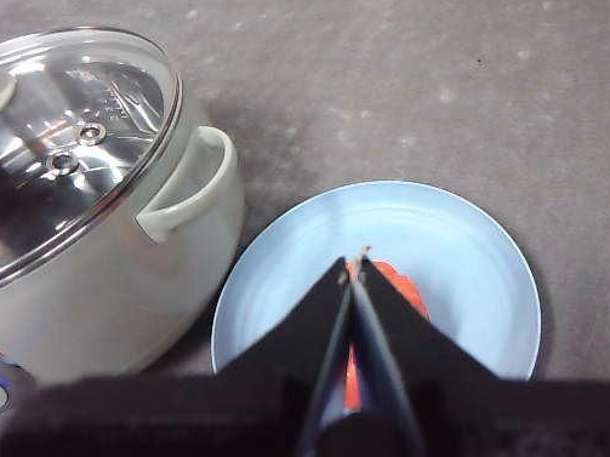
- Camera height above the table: 32 centimeters
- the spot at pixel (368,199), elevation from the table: 2 centimeters
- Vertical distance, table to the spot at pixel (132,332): 6 centimeters
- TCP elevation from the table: 21 centimeters
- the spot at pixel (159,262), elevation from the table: 9 centimeters
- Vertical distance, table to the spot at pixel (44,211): 3 centimeters
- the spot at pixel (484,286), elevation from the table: 0 centimeters
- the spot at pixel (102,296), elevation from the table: 10 centimeters
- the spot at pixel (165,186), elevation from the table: 12 centimeters
